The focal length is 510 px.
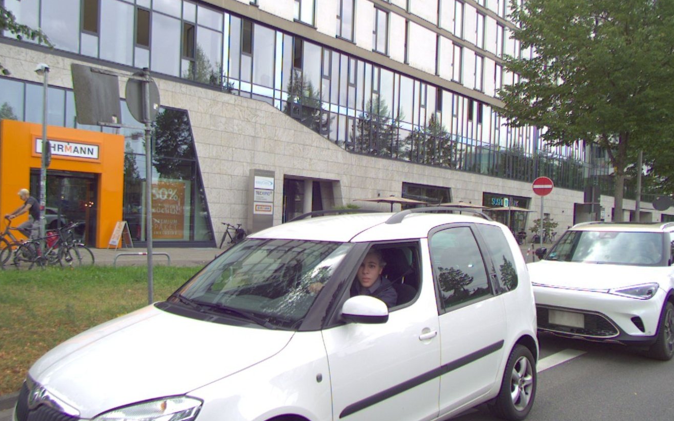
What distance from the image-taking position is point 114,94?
5331 millimetres

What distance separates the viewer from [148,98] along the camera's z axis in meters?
5.88

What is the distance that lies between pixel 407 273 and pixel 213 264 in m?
1.38

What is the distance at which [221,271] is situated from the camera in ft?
12.1

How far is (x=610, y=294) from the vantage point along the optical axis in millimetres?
6234

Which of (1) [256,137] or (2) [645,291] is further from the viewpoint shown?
(1) [256,137]

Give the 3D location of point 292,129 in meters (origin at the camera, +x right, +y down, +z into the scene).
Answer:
(-2.20, -3.75, 24.39)

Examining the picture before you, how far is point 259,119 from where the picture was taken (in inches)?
904

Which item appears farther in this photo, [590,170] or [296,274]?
[590,170]

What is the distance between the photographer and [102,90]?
518 centimetres

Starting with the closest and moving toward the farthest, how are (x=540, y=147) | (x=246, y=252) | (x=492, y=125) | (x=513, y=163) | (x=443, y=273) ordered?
(x=443, y=273)
(x=246, y=252)
(x=492, y=125)
(x=513, y=163)
(x=540, y=147)

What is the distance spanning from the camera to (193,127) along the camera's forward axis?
20429 millimetres

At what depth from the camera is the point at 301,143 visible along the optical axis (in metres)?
24.9

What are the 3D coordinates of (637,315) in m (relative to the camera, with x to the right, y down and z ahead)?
(3.41, 1.16, 6.21)

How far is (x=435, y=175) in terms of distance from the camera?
33.4m

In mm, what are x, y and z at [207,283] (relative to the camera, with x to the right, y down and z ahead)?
(-963, 516, 3653)

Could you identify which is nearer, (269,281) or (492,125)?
(269,281)

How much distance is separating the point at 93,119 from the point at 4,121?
12901 mm

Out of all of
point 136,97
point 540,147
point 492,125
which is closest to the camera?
point 136,97

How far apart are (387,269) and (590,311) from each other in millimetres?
3829

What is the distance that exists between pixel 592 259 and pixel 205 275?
18.7ft

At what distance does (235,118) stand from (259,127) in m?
1.36

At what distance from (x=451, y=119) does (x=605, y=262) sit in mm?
31321
